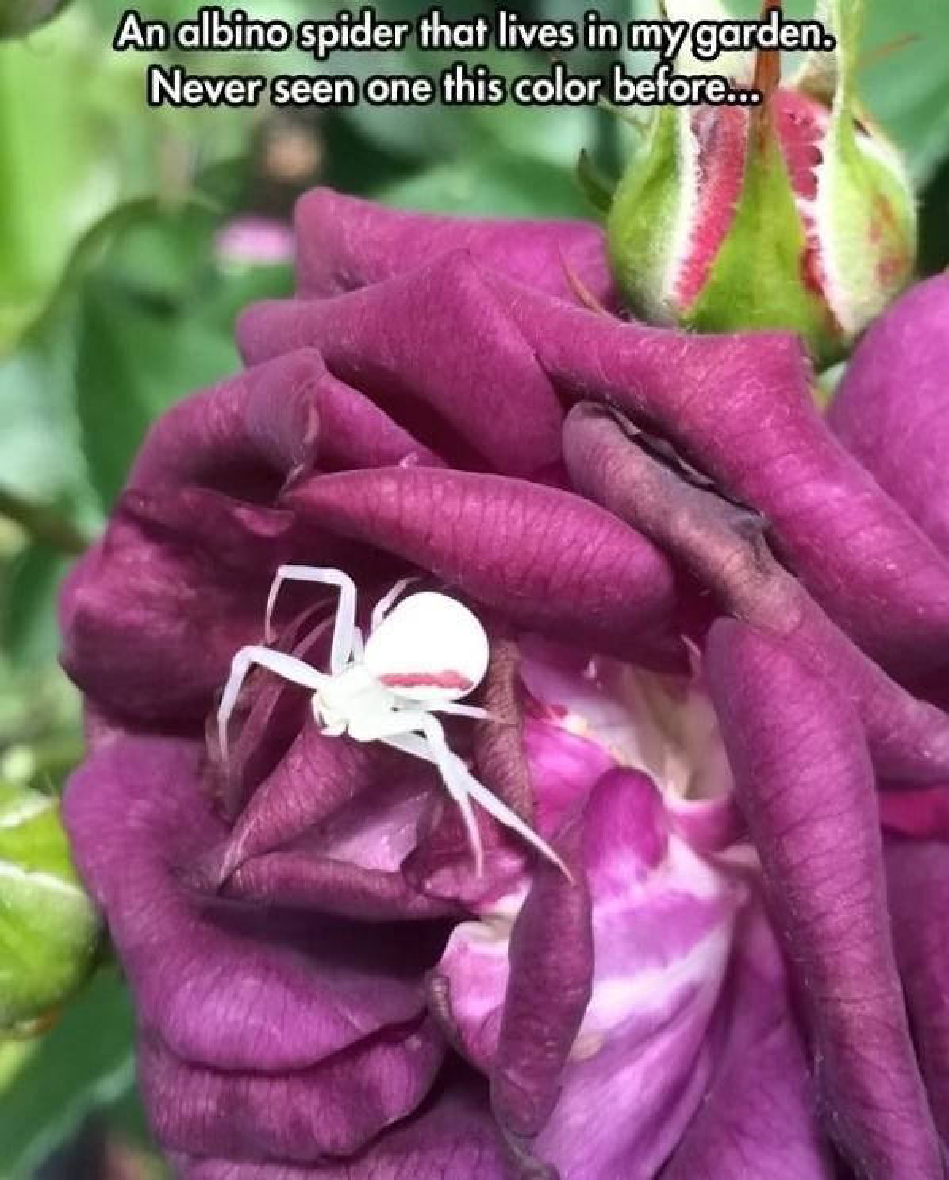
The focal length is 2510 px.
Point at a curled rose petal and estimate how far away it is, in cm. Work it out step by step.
Location: (508, 550)
Opposite edges: (308, 480), (673, 604)
Apparent span = sqrt((673 - 308)**2 + (604 - 480)**2) = 385 px
Actual span ~ 1.9 cm
Depth = focal length * actual span / apparent span = 2510 * 1.9 / 385 = 12.4 cm
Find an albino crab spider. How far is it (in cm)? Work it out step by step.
Location: (392, 683)
Opposite edges: (272, 591), (567, 871)
Apparent span = sqrt((567 - 272)**2 + (871 - 591)**2) = 407 px
Actual span ~ 2.1 cm
Depth = focal length * actual span / apparent span = 2510 * 2.1 / 407 = 13.0 cm
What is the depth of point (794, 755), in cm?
12.0
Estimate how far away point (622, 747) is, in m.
0.14
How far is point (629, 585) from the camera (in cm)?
12.7
